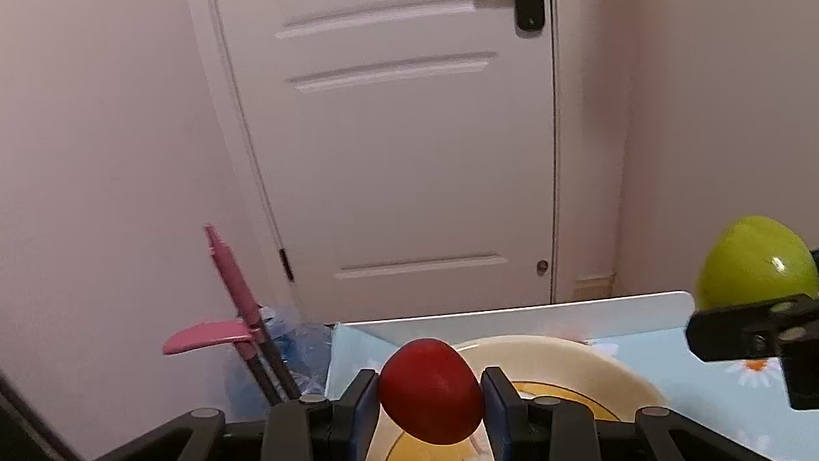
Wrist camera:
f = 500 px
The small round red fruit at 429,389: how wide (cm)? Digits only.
3.3
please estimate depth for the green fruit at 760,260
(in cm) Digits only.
14.1
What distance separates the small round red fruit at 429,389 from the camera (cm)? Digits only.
13.8
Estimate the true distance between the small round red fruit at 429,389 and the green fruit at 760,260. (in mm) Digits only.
118
